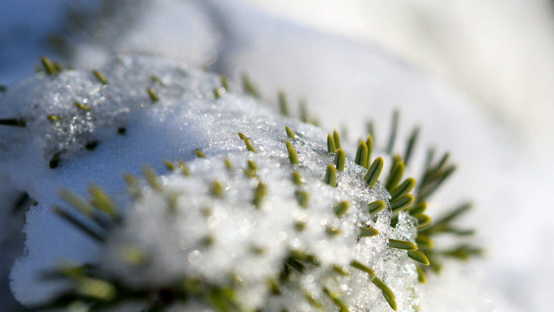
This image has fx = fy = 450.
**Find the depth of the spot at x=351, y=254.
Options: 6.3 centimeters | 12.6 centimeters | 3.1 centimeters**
12.6 centimeters

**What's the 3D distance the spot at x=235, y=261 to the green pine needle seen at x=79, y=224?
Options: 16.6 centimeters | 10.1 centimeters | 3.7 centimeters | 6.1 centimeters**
3.7 centimeters

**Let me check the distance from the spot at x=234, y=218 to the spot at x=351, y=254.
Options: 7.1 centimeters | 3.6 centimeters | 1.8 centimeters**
3.6 centimeters

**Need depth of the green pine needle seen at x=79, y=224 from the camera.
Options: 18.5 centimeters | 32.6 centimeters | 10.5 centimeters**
10.5 centimeters

